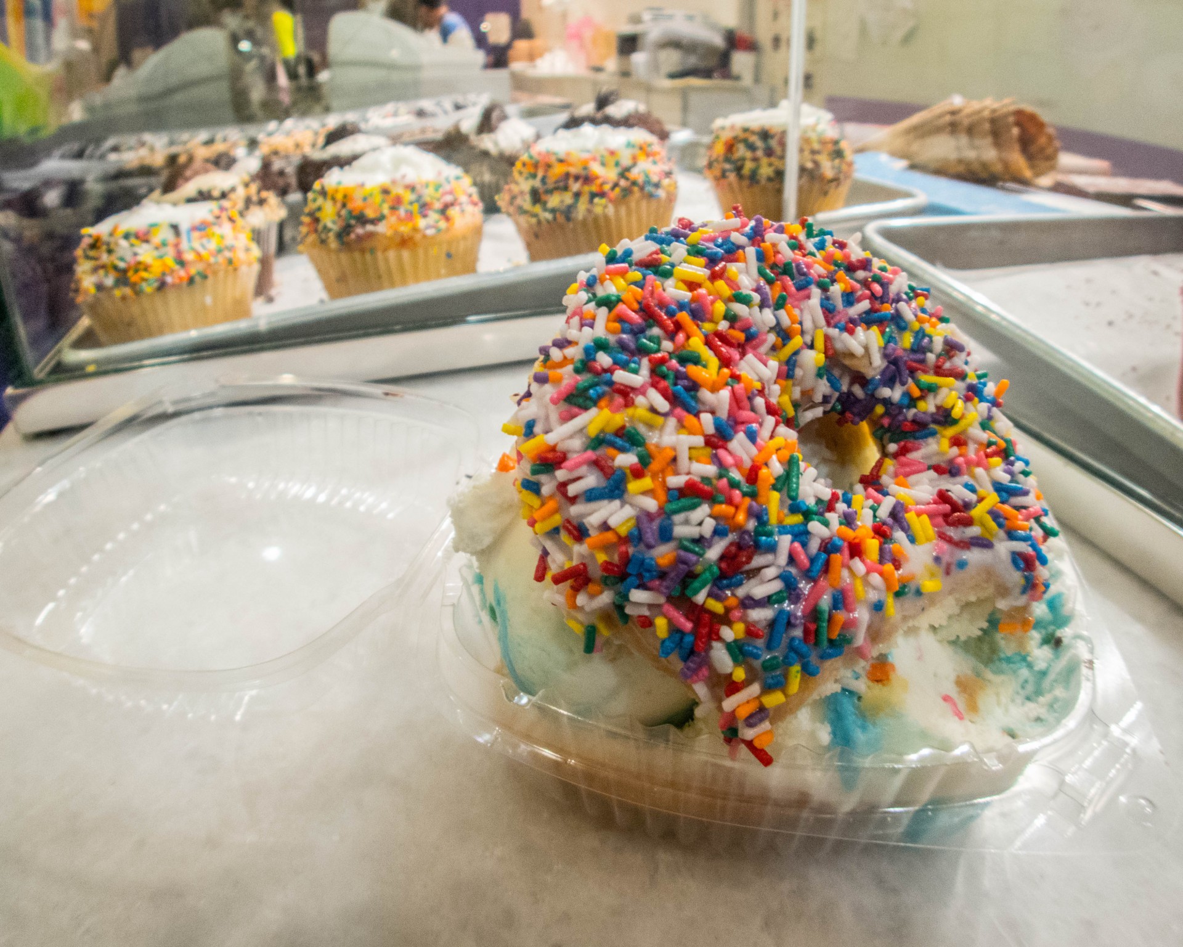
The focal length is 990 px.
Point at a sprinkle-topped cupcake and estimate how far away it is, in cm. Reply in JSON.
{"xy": [164, 270], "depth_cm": 43.4}
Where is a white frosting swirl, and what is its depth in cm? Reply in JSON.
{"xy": [392, 168], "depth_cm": 46.9}
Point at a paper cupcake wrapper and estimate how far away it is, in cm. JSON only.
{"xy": [394, 263], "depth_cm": 47.4}
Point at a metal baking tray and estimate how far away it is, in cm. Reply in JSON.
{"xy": [415, 298], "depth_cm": 44.9}
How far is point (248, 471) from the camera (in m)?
0.39
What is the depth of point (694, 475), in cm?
21.8
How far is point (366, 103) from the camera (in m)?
0.46
